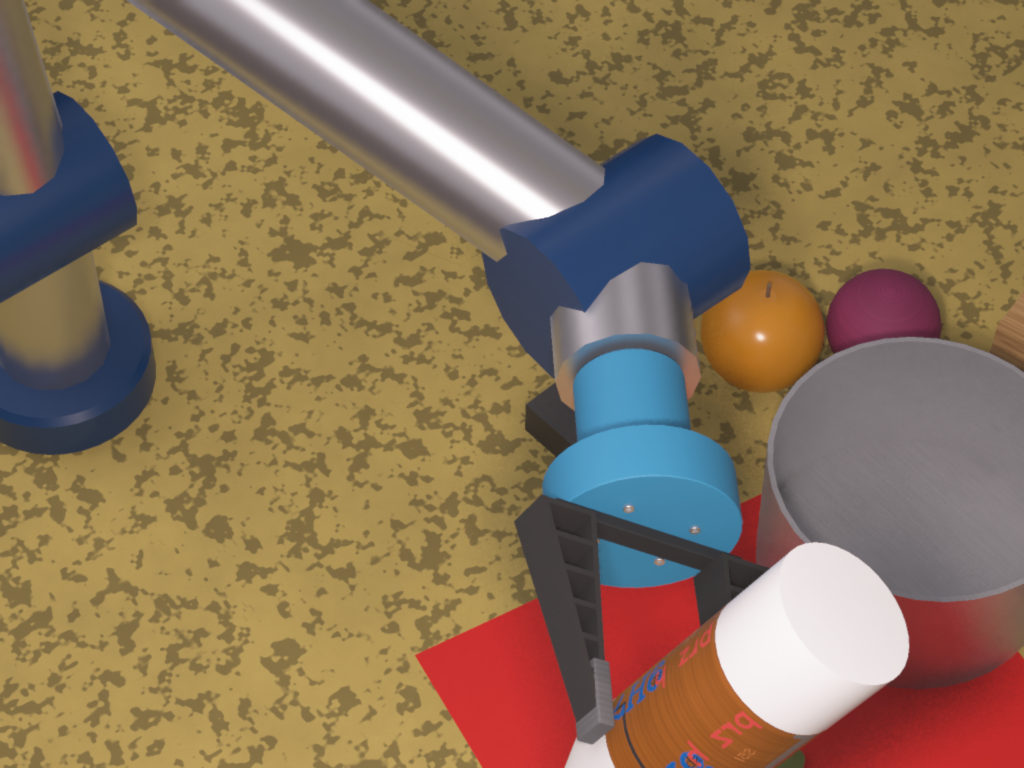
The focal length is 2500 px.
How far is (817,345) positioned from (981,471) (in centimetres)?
11.8

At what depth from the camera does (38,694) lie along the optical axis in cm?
134.5

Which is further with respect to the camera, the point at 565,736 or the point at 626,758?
the point at 565,736

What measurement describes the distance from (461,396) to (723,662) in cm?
55.4

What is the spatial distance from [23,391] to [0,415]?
0.019m

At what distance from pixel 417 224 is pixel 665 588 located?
0.299 m

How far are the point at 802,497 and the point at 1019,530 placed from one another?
0.403ft

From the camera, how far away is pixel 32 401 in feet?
4.647

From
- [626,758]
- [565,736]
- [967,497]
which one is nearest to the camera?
[626,758]

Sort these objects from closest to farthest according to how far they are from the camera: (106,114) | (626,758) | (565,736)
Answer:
(626,758)
(565,736)
(106,114)

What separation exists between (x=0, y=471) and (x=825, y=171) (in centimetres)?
54.2

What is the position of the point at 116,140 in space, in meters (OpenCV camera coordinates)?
(-0.250, -0.154, 1.580)

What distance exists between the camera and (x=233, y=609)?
1378 millimetres

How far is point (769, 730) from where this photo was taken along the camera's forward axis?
0.930 metres

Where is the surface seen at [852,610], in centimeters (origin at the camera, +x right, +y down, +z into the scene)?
(12.6, 8.4, 92.6)

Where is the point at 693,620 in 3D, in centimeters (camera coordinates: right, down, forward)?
(10.0, 13.0, 137.7)

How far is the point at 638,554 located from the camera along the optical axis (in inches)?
42.37

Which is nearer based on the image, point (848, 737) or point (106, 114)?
point (848, 737)

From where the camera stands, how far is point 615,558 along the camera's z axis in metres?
1.078

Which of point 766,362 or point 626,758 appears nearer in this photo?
point 626,758

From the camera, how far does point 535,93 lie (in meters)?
1.608

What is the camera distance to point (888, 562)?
1396 mm

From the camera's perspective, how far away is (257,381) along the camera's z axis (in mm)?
1470
